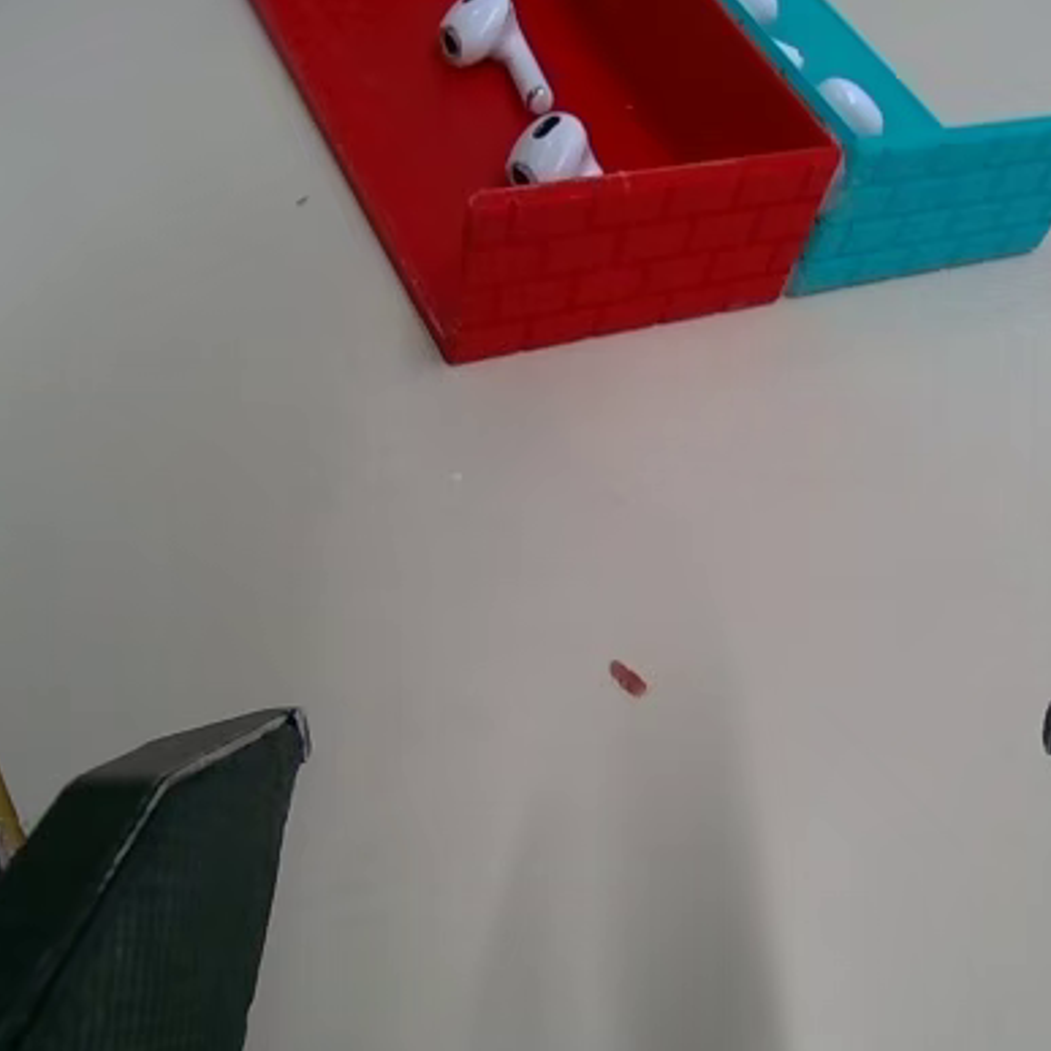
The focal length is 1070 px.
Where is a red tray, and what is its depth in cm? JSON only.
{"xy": [699, 215], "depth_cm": 19.8}
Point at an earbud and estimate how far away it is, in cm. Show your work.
Pixel: (555, 153)
Edge pixels: (510, 153), (588, 142)
Span in the image = √((588 - 510)² + (153 - 142)²) = 79 px
Actual span ≈ 1.7 cm
Depth = focal length × actual span / span in the image = 1070 × 1.7 / 79 = 23.0 cm
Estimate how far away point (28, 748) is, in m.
0.144
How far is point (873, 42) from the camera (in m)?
0.287
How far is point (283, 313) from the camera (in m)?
0.195
